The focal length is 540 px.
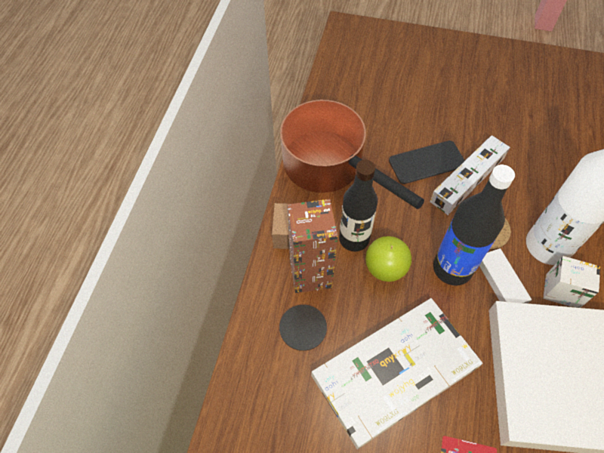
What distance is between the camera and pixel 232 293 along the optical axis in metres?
1.76

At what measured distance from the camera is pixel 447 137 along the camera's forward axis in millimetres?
1181

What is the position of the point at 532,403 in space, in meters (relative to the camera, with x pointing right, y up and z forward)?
(0.364, -0.279, 0.849)

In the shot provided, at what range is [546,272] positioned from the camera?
1.01m

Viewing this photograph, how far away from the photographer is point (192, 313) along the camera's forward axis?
4.482ft

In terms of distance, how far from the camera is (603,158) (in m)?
0.81

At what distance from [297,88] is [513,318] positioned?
5.741 ft

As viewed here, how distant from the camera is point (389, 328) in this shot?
36.64 inches

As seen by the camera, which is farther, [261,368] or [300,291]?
[300,291]

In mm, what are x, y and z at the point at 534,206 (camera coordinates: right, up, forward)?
(470, 41, 1089)

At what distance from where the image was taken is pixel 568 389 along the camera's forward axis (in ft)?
2.82

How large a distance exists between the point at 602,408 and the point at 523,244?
12.72 inches

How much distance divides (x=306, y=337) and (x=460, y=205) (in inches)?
13.67

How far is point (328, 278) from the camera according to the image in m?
0.96

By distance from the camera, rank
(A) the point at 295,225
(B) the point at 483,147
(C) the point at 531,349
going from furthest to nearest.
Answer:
(B) the point at 483,147, (C) the point at 531,349, (A) the point at 295,225

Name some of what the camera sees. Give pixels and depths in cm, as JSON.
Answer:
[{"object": "box", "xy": [503, 278], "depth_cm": 98.3}]

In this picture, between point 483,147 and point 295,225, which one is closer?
point 295,225

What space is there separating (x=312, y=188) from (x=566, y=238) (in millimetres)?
480
